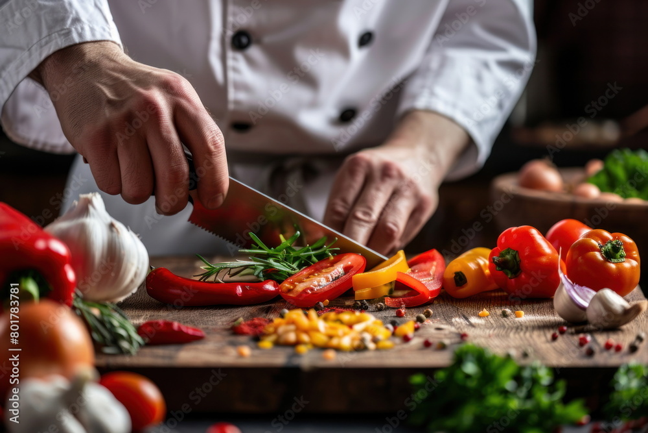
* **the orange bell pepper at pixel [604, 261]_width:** 2.4 inches
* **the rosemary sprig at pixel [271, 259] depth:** 32.9 inches
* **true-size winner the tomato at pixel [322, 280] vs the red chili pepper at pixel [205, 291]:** the red chili pepper
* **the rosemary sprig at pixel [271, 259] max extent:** 5.1 inches
